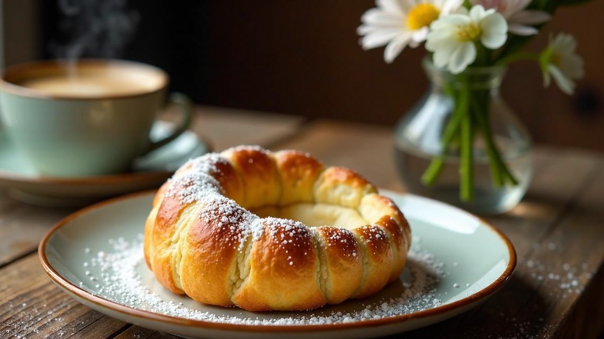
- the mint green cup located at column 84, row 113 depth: 649 millimeters
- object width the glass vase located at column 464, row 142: 80 millimeters
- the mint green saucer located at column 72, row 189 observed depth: 623 millimeters
